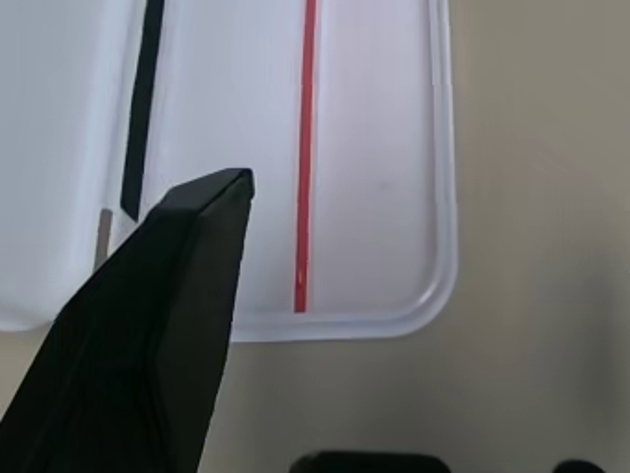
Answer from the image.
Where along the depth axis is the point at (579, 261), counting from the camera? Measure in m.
0.170

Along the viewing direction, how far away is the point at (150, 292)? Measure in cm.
8.9

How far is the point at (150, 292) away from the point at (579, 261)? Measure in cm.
11.5

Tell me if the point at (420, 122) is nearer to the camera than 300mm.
Yes

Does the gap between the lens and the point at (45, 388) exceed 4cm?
Yes

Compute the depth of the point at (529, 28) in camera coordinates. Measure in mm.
190

